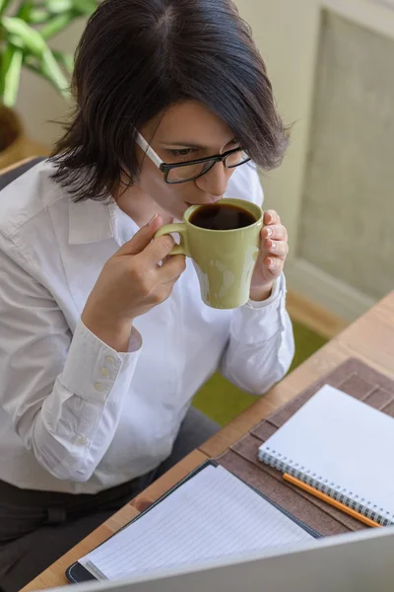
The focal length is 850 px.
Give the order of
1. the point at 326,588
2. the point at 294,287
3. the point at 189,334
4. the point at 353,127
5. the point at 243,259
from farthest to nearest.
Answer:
1. the point at 294,287
2. the point at 353,127
3. the point at 189,334
4. the point at 243,259
5. the point at 326,588

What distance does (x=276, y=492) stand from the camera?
43.9 inches

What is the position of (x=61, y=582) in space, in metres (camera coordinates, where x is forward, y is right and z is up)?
(1.01, -0.16, -0.34)

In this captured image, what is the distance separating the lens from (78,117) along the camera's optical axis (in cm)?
117

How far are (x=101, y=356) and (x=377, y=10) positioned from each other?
51.3 inches

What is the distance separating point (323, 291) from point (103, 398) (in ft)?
4.91

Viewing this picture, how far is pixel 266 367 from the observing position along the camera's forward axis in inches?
54.2

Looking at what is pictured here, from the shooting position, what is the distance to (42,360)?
1.18 metres

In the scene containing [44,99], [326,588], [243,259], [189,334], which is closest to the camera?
[326,588]

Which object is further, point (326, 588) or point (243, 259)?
point (243, 259)

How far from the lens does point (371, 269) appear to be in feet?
7.88

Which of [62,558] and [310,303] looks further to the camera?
[310,303]

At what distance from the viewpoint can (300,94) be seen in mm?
2264

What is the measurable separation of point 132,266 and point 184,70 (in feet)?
0.80

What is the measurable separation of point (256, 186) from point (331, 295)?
3.85ft

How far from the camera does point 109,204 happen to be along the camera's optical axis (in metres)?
1.21

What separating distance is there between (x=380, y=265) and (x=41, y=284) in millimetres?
1397

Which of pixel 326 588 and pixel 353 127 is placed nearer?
pixel 326 588

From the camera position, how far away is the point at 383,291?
2.41m

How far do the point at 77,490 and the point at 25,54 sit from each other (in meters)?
1.46

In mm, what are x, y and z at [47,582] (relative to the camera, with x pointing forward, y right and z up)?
(1009, -178, -341)

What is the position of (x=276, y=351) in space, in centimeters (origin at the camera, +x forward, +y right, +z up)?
(138, 13, -9)

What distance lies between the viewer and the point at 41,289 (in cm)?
118
